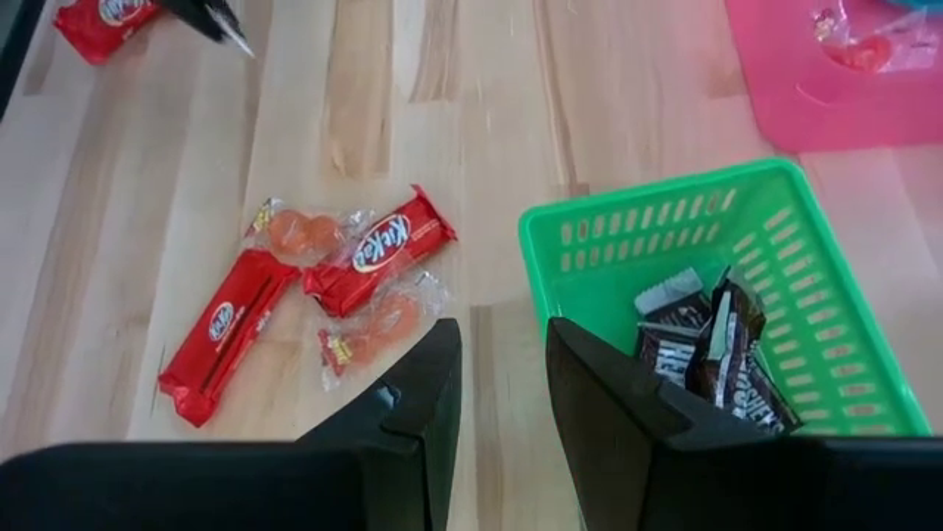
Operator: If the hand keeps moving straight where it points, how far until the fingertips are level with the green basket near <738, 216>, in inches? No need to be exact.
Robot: 4 in
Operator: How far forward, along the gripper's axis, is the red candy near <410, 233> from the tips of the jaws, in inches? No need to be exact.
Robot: 5 in
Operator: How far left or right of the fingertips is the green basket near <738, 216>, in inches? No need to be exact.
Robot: 4 in right
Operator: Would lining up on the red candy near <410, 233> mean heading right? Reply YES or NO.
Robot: NO
